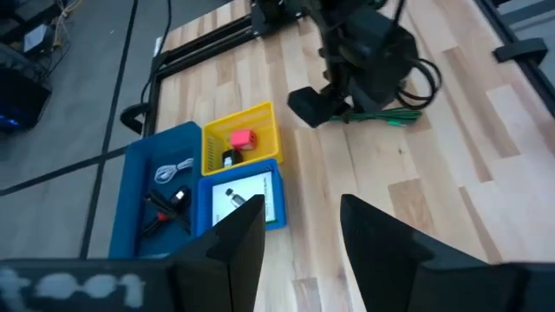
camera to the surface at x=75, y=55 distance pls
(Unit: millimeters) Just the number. 3182
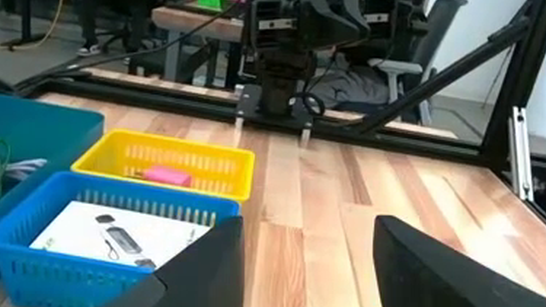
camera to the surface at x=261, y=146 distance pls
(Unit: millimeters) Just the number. 690
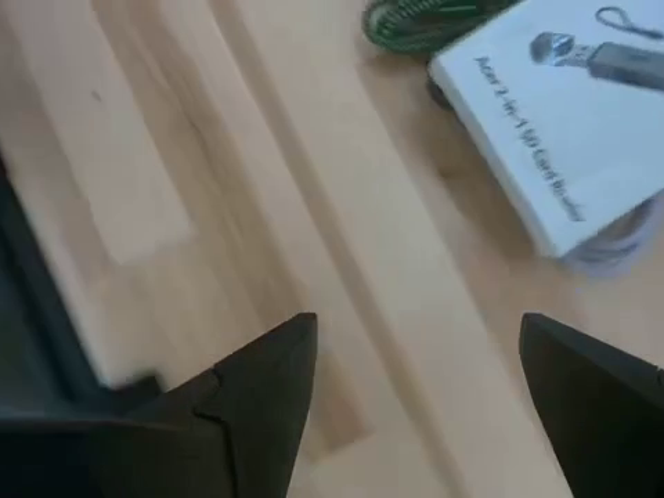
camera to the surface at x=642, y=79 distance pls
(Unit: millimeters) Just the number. 147
